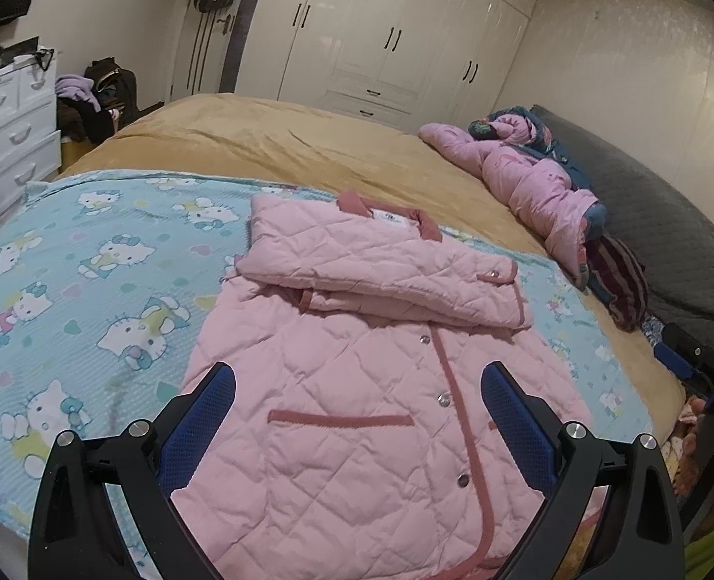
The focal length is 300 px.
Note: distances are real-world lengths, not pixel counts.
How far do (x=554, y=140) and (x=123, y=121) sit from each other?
2.650m

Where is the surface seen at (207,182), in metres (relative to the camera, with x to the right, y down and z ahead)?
(-0.317, -0.226, 0.558)

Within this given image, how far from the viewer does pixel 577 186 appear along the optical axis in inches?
46.64

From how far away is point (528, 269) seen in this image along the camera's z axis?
0.750 meters

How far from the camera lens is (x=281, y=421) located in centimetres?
24.7

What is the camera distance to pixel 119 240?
1.199ft

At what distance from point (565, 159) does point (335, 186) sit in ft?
4.775

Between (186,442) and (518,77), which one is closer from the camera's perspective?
(186,442)

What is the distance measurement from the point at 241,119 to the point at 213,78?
1.862 metres

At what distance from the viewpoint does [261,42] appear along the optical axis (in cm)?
175.4

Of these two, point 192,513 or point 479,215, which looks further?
point 479,215

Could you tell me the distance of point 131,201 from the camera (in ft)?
1.426

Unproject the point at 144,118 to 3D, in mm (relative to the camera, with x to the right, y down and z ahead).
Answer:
(-783, -627, 770)

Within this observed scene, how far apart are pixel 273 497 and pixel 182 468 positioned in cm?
17.8

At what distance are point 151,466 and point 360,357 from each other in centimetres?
29.4

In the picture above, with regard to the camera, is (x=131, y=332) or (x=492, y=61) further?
(x=492, y=61)

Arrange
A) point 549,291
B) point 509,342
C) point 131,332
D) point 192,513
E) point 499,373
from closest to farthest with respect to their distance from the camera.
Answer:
1. point 499,373
2. point 192,513
3. point 131,332
4. point 509,342
5. point 549,291

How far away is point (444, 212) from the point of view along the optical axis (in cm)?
82.8

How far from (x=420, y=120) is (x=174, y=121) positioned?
2.309m

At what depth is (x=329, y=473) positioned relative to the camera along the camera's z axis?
223mm

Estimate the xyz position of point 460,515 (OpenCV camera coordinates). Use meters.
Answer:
(0.101, 0.222, 0.223)

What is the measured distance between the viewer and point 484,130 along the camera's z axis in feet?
4.547

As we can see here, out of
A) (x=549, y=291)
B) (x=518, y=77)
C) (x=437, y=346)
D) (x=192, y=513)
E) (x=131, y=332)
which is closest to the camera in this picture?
(x=192, y=513)
